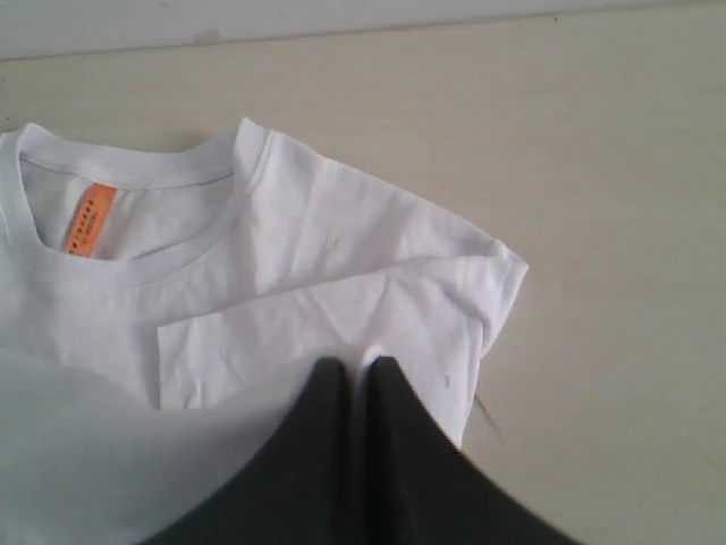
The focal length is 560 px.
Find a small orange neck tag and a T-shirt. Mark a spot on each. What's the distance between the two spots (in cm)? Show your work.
Small orange neck tag: pixel (94, 207), depth ≈ 34.2 cm
T-shirt: pixel (251, 256), depth ≈ 29.9 cm
Difference in the image plane ≈ 10.7 cm
Depth difference = 34.2 − 29.9 = 4.3 cm
Straight-line distance = √(difference in the image plane² + depth difference²) = √(10.7² + 4.3²) = 11.5 cm
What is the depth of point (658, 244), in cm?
26.3
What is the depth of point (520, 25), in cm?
32.3
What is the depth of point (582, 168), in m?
0.284
